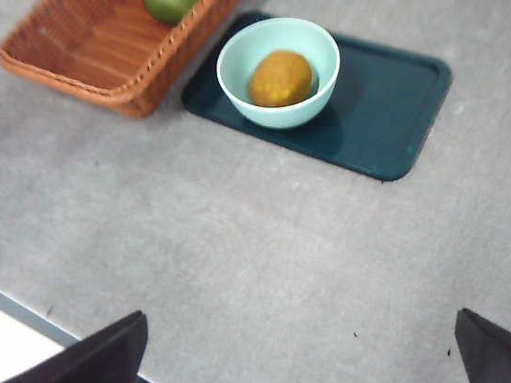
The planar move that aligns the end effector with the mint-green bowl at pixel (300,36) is 0.1 cm left and 9.4 cm up.
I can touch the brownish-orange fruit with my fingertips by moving 1.9 cm left, 5.4 cm up and 33.2 cm forward.
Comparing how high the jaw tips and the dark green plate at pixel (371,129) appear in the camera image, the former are lower.
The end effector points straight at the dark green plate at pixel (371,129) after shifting 7.2 cm right and 0.4 cm up.
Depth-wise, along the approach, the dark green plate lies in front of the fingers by 33.5 cm.
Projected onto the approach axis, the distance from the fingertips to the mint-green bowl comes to 37.6 cm.
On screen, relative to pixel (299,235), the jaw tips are lower.
